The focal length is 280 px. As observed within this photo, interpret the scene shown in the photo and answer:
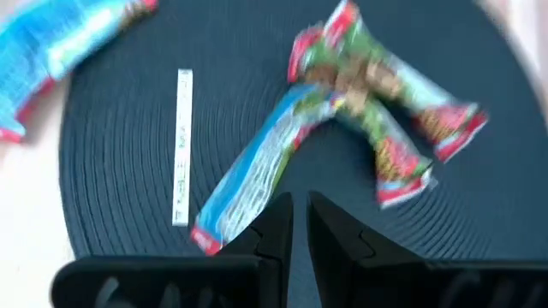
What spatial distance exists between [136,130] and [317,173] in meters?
0.118

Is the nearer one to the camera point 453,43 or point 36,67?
point 36,67

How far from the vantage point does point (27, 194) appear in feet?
0.499

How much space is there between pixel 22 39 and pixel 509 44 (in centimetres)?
36.8

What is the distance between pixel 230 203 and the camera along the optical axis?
0.494ft

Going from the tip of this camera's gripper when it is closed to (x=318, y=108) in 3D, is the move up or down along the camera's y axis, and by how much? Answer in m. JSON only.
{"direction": "up", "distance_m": 0.048}

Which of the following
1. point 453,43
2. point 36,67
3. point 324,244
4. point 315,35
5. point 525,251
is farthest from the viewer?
point 453,43

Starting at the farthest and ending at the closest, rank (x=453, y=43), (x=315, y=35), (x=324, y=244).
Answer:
(x=453, y=43) > (x=315, y=35) > (x=324, y=244)

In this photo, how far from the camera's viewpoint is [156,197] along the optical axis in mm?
165

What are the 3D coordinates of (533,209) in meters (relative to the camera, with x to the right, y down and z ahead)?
(0.208, 0.042, 0.221)

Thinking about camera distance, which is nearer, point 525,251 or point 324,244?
point 324,244

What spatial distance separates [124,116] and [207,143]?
5.2cm

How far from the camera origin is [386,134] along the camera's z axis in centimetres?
17.5

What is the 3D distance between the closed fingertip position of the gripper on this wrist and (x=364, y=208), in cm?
9.7

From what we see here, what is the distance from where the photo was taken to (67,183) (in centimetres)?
15.6

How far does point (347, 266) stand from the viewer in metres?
0.063

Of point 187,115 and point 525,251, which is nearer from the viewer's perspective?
point 187,115

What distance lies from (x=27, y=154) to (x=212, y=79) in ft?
0.377

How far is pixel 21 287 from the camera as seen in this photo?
0.144 metres

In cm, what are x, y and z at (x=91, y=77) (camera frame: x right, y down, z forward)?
(-11.4, -4.9, 16.9)

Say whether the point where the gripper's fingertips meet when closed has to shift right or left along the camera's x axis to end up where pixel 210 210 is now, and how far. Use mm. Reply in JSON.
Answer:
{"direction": "left", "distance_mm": 46}

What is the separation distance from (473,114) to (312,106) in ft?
0.400

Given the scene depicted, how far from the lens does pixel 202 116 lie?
0.589ft

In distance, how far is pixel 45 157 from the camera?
15.7 cm

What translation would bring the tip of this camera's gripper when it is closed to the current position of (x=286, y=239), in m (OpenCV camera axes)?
(-0.008, 0.001, -0.042)

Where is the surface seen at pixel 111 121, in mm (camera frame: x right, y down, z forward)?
(-100, -22, 168)

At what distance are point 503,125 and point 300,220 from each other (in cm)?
19.5
